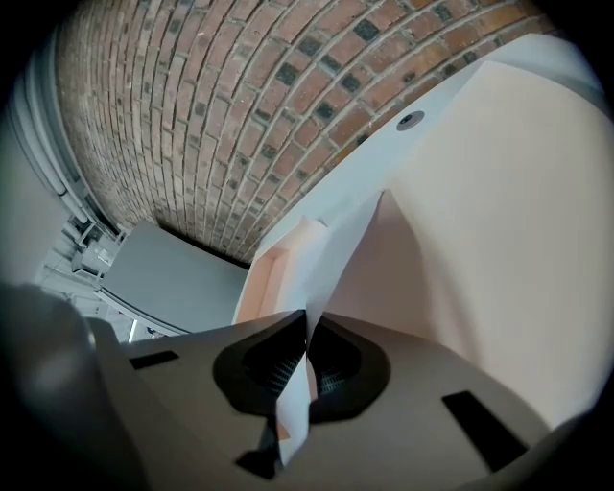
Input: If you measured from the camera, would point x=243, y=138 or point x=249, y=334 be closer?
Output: Point x=249, y=334
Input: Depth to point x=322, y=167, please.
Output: Approximately 15.4 in
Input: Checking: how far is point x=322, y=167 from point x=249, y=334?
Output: Approximately 16.6 in
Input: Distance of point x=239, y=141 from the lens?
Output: Approximately 13.7 in
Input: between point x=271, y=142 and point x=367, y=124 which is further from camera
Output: Point x=271, y=142
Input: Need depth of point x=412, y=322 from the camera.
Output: Approximately 4.1 in
